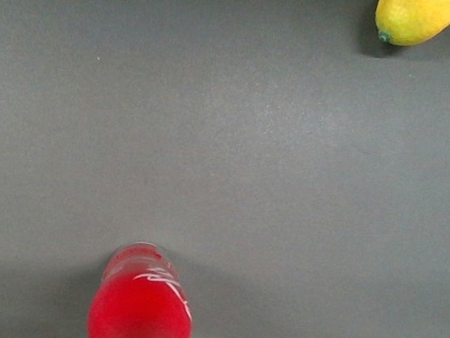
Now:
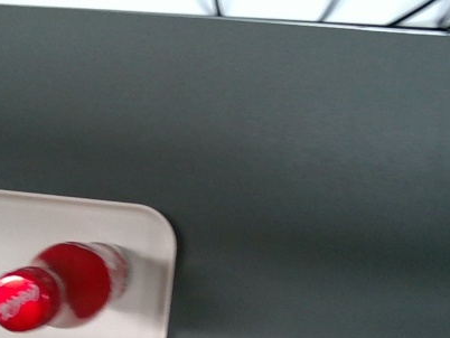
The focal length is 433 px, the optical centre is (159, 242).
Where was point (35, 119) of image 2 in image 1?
out of view
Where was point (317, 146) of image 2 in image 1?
out of view
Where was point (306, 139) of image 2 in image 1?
out of view
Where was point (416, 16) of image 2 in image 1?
out of view
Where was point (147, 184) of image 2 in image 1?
out of view
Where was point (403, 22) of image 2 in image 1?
out of view
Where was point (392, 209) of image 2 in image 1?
out of view
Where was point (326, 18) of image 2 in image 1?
out of view
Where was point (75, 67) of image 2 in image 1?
out of view
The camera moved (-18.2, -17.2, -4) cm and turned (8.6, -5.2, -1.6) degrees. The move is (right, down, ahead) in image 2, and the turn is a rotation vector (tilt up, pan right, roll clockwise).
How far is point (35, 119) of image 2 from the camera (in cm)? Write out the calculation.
In image 1: out of view, so can't triangulate
Depth by eye ≈ 37.0 cm
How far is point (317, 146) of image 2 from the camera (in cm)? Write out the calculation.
In image 1: out of view, so can't triangulate
Depth by eye ≈ 36.1 cm
